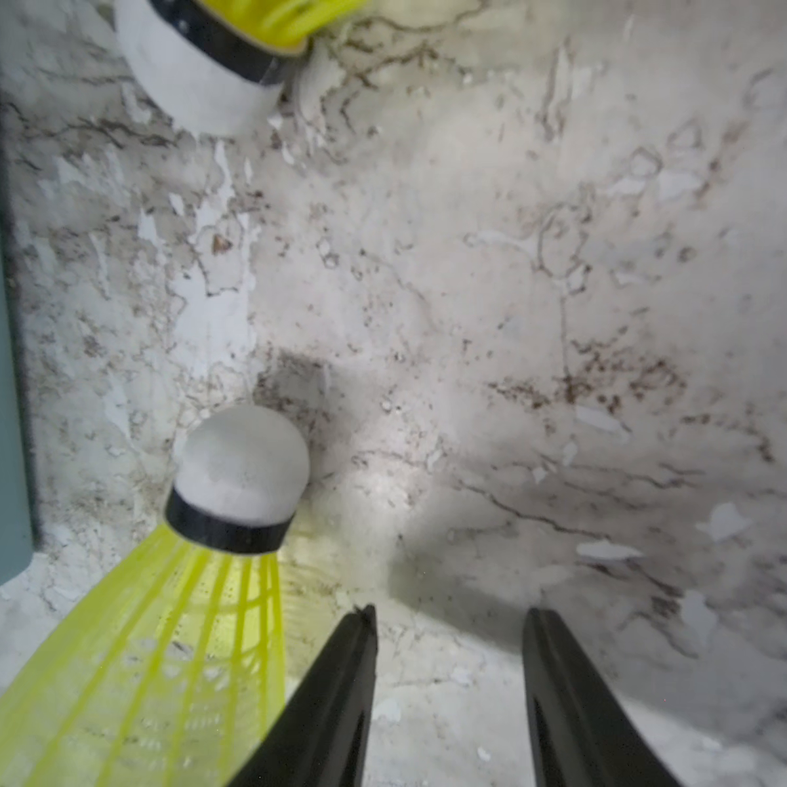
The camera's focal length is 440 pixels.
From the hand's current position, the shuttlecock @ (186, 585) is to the left.
